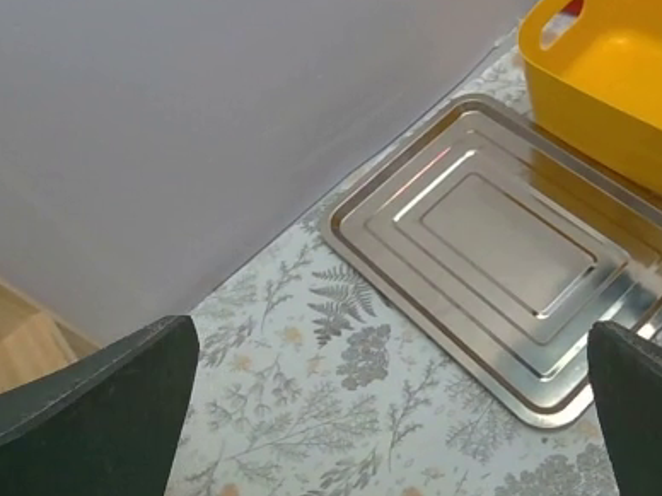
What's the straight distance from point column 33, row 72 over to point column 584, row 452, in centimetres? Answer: approximately 53.8 centimetres
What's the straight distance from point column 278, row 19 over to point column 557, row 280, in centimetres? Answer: approximately 36.4 centimetres
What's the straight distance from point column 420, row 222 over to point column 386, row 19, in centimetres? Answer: approximately 21.9 centimetres
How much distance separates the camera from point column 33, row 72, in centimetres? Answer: approximately 52.5 centimetres
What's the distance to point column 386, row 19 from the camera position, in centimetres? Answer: approximately 71.1 centimetres
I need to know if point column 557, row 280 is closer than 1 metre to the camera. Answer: yes
